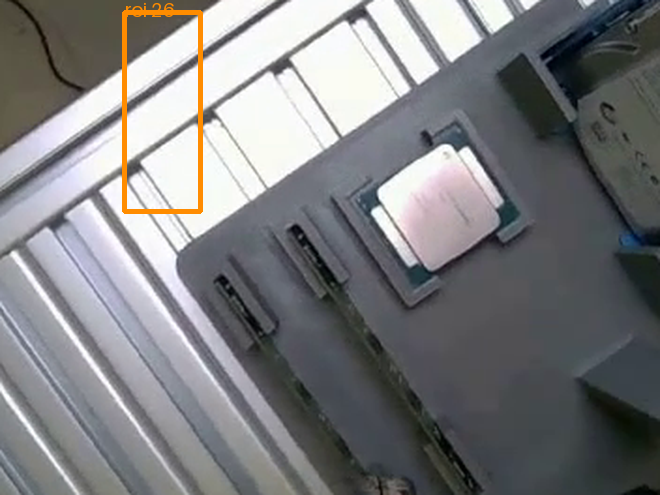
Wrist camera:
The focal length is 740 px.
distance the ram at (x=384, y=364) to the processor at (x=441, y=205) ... 0.073 m
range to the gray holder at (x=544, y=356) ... 0.323 m
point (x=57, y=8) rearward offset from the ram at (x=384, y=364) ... 0.847 m
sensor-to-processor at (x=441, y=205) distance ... 0.307 m
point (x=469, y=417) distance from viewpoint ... 0.321 m
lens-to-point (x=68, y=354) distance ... 0.324 m
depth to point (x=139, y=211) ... 0.325 m
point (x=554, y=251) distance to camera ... 0.323 m
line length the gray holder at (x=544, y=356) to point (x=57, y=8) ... 1.079 m
